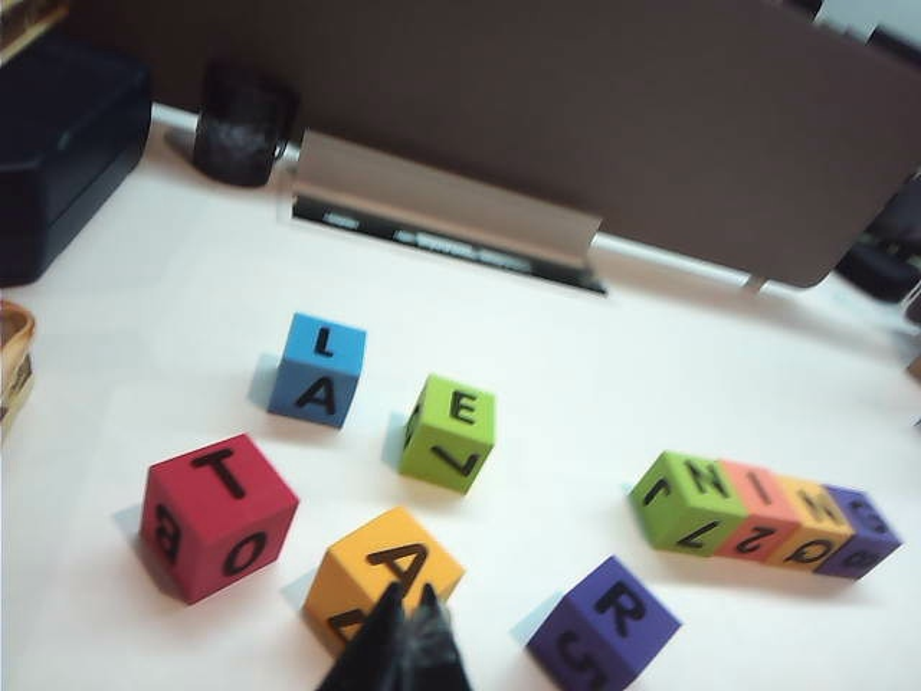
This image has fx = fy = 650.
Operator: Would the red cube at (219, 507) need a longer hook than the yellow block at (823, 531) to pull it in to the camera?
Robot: No
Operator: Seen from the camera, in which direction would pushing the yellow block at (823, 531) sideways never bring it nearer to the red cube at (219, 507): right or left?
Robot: Right
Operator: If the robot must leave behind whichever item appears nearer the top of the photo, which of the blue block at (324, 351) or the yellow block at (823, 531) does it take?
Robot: The yellow block
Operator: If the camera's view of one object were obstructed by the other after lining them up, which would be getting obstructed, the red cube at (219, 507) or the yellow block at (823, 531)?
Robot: The yellow block
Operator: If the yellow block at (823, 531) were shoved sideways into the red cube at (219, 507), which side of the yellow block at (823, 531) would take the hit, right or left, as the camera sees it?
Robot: Left
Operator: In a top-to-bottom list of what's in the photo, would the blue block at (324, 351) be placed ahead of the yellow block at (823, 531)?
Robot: Yes
